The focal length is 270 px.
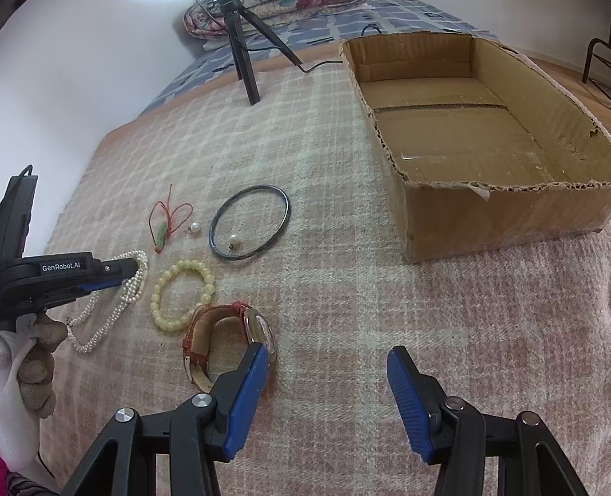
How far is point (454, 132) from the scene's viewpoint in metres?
0.195

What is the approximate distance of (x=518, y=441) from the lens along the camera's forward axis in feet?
0.135

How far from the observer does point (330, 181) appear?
0.675 ft

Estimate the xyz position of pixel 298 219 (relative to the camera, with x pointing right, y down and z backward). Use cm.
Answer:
(-0.5, -2.0, -19.4)

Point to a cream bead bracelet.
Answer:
(181, 294)

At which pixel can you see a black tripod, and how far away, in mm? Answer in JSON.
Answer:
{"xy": [243, 48], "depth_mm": 309}

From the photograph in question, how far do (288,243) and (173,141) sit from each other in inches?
11.83

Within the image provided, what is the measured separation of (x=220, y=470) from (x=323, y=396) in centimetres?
8.3

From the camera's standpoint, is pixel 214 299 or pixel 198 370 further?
pixel 214 299

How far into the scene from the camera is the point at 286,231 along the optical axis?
19.2cm

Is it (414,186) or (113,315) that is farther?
(113,315)

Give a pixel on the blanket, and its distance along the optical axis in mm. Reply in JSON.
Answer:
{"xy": [454, 345], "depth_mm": 121}

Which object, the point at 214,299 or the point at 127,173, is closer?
the point at 214,299

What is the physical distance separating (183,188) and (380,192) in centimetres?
20.3

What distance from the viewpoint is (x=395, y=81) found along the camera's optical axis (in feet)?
0.866

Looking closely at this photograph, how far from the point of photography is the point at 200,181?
264 millimetres

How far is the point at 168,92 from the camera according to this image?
2.232ft

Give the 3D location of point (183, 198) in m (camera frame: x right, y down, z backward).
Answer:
(-0.124, -0.052, -0.258)

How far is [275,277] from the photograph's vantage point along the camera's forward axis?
0.576ft

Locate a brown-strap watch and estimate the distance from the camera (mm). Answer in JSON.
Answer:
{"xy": [228, 340], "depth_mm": 162}

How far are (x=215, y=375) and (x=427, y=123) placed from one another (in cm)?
25.9
